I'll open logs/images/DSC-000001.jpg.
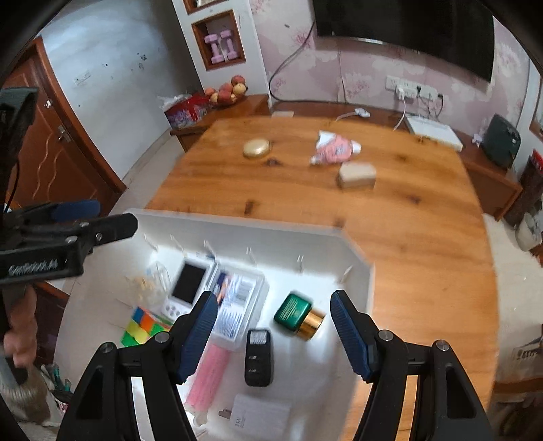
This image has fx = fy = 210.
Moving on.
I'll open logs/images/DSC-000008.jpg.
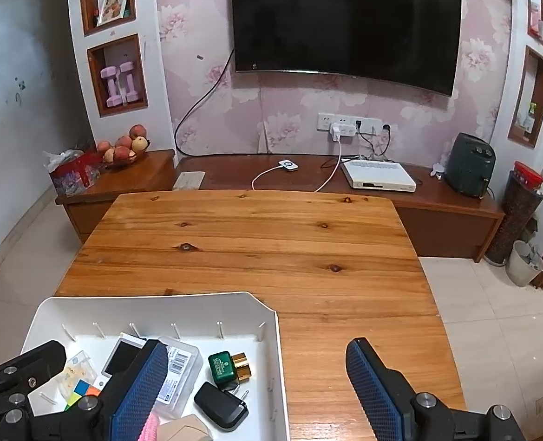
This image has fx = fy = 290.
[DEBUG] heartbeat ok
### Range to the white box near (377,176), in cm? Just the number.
124.9

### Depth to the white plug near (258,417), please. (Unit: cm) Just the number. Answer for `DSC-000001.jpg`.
14.6

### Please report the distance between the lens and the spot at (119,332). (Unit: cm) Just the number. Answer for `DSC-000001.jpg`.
23.1

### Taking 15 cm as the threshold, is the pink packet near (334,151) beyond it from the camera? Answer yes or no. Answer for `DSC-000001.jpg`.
yes

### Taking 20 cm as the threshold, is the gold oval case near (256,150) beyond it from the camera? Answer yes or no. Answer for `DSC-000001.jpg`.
yes

